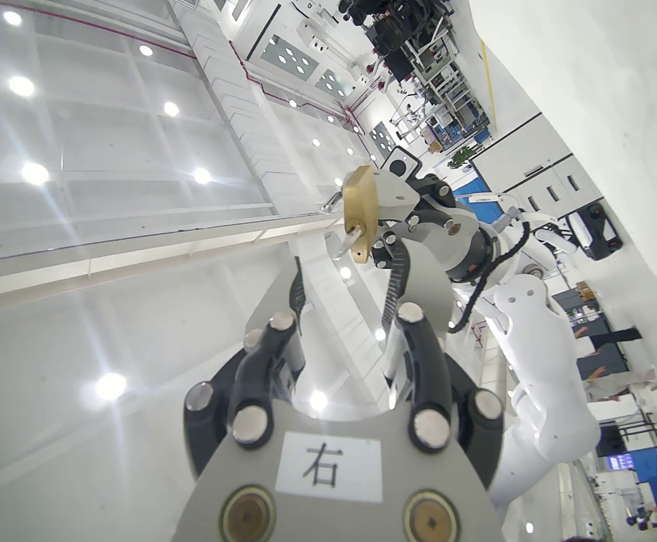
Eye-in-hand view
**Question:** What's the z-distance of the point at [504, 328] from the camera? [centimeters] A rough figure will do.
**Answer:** Estimated at 33 cm.

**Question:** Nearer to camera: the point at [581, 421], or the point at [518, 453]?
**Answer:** The point at [581, 421] is closer.

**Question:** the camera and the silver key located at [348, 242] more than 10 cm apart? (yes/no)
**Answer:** yes

